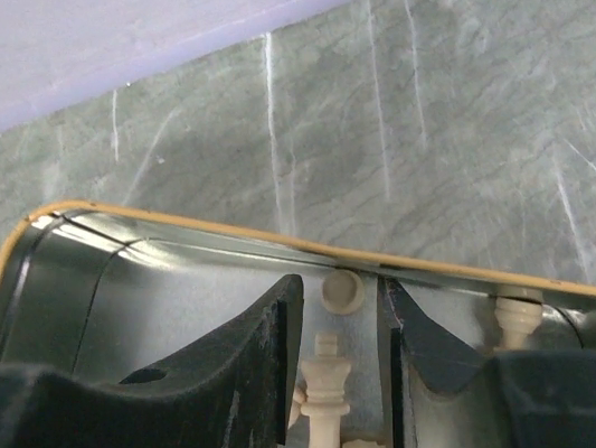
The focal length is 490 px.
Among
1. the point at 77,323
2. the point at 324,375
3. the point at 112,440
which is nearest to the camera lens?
the point at 112,440

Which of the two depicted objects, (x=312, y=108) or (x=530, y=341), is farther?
(x=312, y=108)

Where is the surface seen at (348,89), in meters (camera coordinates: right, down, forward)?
(0.021, -0.056, 0.203)

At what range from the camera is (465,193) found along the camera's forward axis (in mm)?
186

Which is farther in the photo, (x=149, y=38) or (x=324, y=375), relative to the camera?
(x=149, y=38)

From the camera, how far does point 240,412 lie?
0.079 m

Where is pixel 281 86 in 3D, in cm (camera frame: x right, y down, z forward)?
(-0.6, -5.7, 20.6)

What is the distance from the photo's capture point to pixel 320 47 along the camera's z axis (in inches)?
8.21

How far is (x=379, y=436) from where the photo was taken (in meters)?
0.166

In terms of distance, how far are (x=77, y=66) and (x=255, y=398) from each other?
17.2 cm

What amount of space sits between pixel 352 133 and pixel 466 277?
8.1 centimetres

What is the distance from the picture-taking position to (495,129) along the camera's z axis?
0.191 metres

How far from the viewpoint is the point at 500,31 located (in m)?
0.200

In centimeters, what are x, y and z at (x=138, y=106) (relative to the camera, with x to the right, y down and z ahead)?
(-6.6, -4.9, 21.2)

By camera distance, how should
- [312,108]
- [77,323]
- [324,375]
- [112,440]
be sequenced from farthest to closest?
[312,108] > [77,323] > [324,375] > [112,440]

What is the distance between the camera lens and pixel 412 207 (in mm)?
188

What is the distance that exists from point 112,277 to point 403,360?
0.454ft

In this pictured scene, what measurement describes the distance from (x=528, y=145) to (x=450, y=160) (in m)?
0.033

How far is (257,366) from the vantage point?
93 mm

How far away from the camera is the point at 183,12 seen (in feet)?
0.648

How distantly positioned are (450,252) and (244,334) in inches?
4.16

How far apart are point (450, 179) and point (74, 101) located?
0.523ft

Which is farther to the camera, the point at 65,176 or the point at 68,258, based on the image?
the point at 65,176
